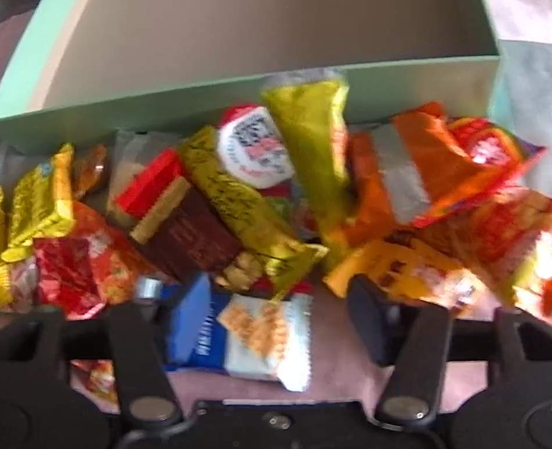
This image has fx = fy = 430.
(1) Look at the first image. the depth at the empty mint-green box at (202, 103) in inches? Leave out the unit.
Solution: 10.1
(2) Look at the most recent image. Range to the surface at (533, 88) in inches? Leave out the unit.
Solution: 9.6
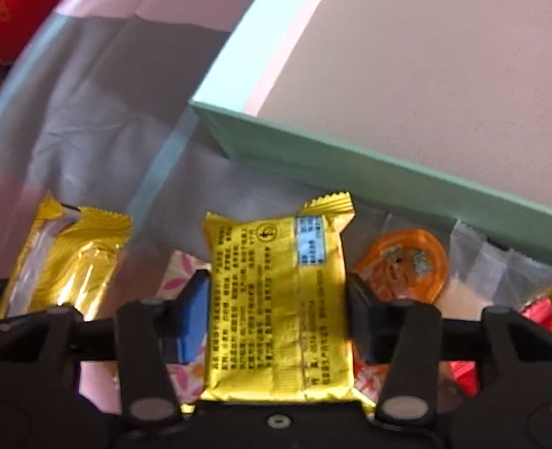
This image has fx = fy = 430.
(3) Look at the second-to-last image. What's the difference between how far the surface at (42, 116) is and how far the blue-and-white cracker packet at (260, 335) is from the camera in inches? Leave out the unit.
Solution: 2.1
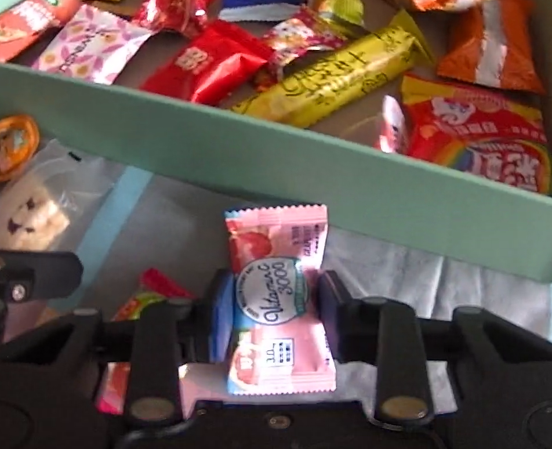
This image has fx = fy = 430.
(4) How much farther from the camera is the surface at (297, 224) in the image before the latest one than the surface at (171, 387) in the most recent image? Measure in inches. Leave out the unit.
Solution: 2.9
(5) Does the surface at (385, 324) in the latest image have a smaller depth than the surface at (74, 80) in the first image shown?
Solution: Yes.
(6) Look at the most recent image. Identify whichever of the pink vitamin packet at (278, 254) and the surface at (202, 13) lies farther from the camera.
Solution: surface at (202, 13)
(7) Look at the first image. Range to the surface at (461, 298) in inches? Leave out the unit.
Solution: 8.1
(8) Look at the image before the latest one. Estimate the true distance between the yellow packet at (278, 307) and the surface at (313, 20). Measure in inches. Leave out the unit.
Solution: 8.2
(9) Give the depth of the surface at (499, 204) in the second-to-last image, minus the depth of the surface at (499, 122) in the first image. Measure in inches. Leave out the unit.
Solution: -3.8
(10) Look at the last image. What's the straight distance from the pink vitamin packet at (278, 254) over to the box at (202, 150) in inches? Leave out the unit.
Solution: 2.1
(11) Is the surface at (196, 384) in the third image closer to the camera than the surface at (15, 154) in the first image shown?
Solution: Yes.
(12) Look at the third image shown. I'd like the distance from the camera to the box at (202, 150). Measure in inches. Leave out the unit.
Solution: 6.6
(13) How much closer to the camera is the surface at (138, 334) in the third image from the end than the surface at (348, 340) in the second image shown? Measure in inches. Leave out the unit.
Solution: 1.3
